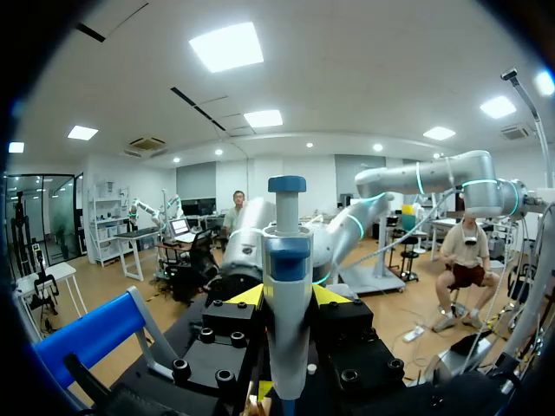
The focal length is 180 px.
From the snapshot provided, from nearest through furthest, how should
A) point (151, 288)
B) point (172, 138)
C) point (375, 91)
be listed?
point (375, 91) < point (151, 288) < point (172, 138)

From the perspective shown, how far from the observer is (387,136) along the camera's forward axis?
3532mm

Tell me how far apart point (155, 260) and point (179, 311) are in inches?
81.41

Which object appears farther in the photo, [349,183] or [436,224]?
[349,183]

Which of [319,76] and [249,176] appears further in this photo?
[249,176]

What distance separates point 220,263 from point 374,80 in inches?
154.99

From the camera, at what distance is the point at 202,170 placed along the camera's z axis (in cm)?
551.3

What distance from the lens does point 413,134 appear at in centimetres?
319.1

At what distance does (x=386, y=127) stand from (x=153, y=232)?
4.91m

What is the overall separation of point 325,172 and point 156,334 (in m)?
5.49

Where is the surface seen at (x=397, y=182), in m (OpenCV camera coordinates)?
(0.345, -0.106, 0.489)

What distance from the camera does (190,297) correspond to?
197.8cm

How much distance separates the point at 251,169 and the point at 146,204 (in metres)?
3.41

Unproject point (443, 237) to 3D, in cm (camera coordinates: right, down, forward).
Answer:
(414.8, 56.1, 351.4)

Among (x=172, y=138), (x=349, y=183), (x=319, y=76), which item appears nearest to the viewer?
(x=319, y=76)

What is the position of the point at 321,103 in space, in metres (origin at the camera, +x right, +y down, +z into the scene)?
(0.542, -1.749, 2.423)

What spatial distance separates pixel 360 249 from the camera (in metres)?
4.01

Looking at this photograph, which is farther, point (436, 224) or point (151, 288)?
point (436, 224)

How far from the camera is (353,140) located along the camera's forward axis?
12.786ft

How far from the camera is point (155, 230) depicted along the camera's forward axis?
270.6 centimetres

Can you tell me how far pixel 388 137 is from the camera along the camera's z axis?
352.6 cm

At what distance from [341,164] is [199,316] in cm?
546.1

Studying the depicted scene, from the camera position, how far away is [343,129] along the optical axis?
11.446 feet
